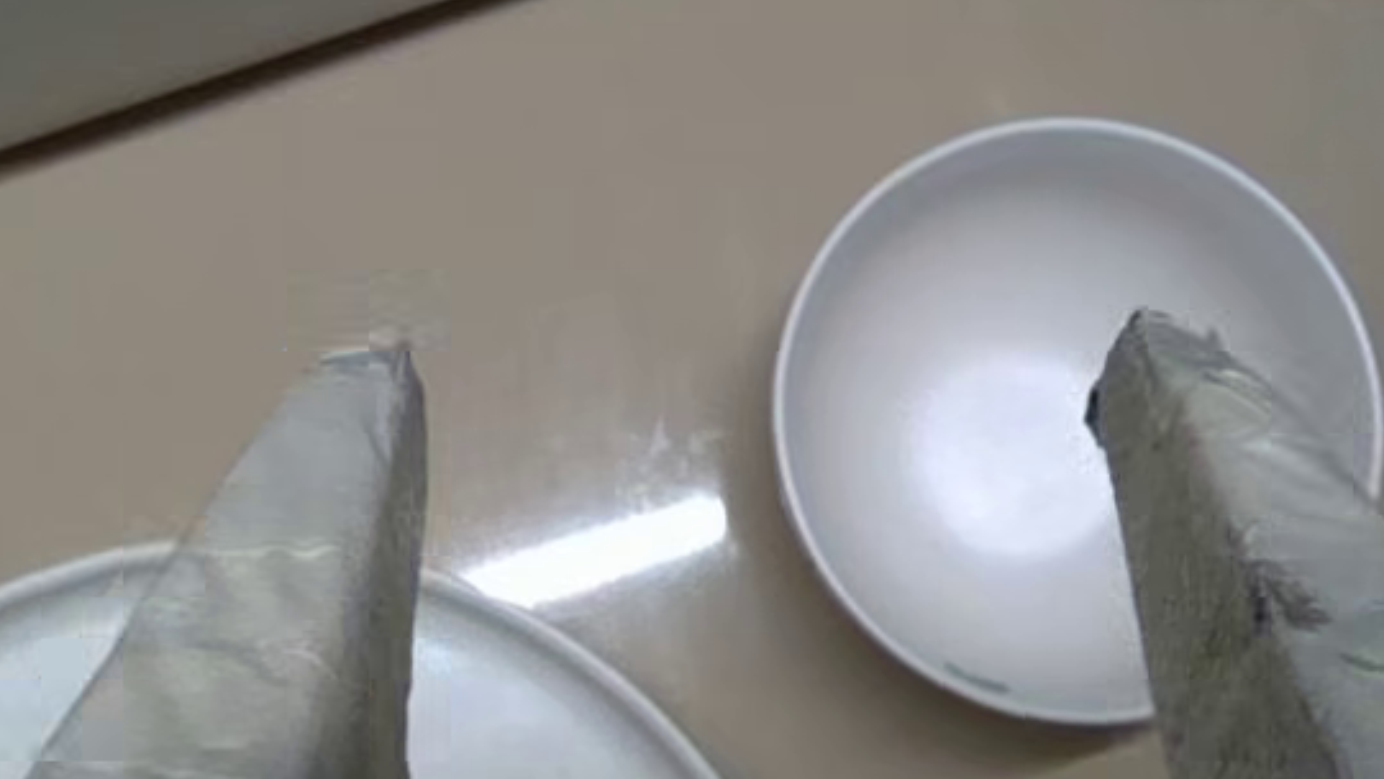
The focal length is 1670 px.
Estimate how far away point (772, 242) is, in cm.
41.4
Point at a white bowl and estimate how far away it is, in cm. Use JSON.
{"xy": [1054, 226], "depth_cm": 40.0}
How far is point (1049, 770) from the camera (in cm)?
39.4
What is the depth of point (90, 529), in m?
0.41
